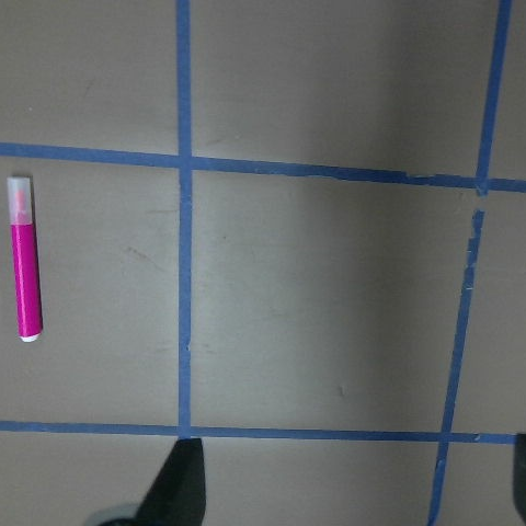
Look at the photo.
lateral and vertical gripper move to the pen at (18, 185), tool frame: left by 24.3 centimeters, up by 9.2 centimeters
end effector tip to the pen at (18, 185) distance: 35.2 centimeters
